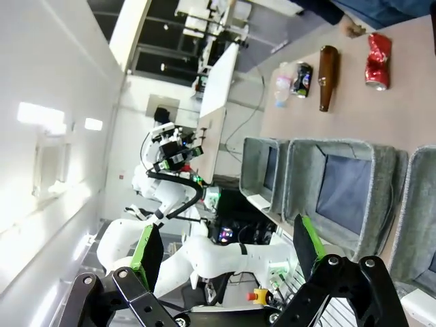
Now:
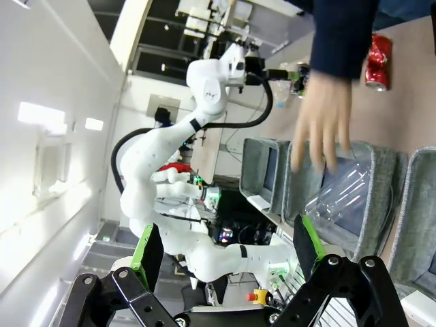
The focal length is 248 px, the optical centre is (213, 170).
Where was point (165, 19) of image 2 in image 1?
[165, 19]
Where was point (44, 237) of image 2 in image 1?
[44, 237]
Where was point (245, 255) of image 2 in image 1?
[245, 253]
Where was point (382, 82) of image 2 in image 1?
[382, 81]
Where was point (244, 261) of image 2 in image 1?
[244, 261]
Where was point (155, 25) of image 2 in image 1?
[155, 25]
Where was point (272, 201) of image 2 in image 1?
[272, 201]
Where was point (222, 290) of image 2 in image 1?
[222, 290]
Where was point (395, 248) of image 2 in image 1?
[396, 246]
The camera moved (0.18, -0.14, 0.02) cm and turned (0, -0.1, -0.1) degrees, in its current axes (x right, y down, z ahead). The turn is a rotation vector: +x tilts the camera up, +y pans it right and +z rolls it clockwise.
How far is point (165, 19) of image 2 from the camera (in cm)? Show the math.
In image 1: (165, 19)
Lens distortion: too large to triangulate
Depth by eye ~ 425.4 cm
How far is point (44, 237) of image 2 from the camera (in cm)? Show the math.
In image 1: (44, 237)
Lens distortion: too large to triangulate
Depth by eye ~ 248.3 cm
